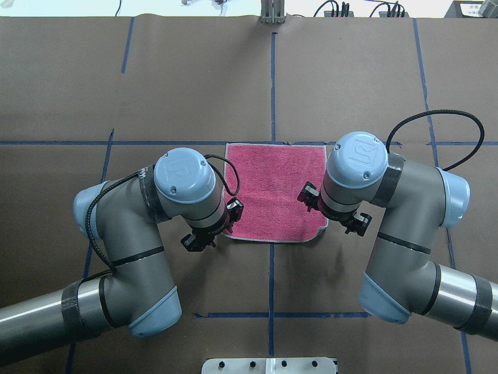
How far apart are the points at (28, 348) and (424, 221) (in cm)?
53.8
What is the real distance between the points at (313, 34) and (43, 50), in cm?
73.8
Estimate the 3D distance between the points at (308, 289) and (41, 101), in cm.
81.8
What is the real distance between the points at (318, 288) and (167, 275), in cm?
36.5
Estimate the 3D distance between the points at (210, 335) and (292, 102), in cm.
58.5
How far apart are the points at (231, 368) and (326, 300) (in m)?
0.229
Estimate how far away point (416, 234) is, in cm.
47.9
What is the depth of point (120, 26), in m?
1.024
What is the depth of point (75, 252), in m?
0.798
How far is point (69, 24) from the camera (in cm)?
102.5
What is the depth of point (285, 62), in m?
0.983
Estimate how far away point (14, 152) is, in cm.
88.7
